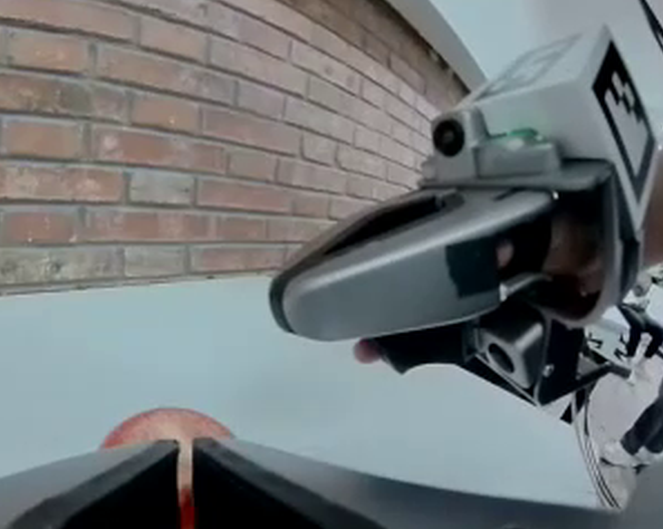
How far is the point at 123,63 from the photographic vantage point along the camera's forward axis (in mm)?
360

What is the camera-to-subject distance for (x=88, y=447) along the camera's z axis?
16.3cm

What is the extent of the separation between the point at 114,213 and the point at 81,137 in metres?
0.117

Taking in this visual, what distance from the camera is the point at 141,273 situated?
0.459 m

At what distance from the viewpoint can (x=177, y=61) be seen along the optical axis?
0.423 m

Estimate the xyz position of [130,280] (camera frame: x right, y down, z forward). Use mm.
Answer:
(-298, 21, 445)

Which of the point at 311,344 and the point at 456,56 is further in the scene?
the point at 456,56

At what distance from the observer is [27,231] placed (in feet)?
1.006

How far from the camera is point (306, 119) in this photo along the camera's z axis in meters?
0.670

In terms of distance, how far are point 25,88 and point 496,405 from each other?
0.673 m

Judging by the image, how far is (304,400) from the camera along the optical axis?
0.306m

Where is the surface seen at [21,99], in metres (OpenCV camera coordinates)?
(-0.344, -0.215, 0.265)

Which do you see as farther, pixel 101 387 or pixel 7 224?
pixel 7 224

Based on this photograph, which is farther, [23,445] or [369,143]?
[369,143]

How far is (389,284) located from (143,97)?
18.32 inches

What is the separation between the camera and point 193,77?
0.450m

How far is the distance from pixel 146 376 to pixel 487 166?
0.965ft

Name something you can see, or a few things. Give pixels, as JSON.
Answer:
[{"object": "apple", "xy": [157, 431]}]
